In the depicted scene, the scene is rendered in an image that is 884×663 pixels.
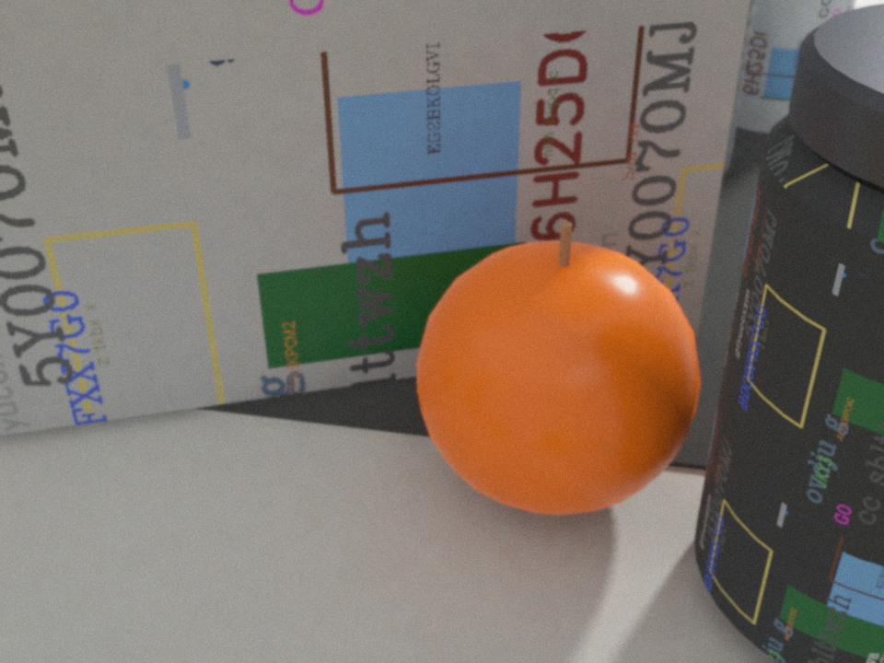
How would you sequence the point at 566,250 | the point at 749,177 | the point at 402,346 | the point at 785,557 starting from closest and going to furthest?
the point at 785,557 < the point at 566,250 < the point at 402,346 < the point at 749,177

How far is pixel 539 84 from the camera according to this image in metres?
0.261

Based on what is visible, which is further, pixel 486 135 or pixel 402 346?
pixel 402 346

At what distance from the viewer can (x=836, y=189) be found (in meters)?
0.166

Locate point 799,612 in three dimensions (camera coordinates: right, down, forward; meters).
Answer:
(0.070, 0.055, 0.201)

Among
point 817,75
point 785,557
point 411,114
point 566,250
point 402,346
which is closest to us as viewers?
point 817,75

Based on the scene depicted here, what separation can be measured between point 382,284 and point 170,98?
0.075m

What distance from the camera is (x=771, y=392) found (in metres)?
0.188

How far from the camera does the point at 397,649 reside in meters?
0.224

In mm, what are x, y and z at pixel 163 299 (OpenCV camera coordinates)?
(-73, -8, 270)

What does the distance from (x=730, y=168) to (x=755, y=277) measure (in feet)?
0.811

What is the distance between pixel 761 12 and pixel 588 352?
270mm

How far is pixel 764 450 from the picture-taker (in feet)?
0.637

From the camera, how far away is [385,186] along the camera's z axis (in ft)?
0.876

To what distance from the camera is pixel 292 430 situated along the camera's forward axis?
0.286m

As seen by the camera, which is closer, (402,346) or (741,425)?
(741,425)

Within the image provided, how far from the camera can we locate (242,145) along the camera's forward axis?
9.92 inches

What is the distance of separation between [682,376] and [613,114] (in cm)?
7.9

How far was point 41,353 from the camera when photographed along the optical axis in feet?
0.887

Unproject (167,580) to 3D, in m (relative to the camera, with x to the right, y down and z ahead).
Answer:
(-0.064, 0.058, 0.240)

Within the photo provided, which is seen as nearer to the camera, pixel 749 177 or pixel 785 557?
pixel 785 557
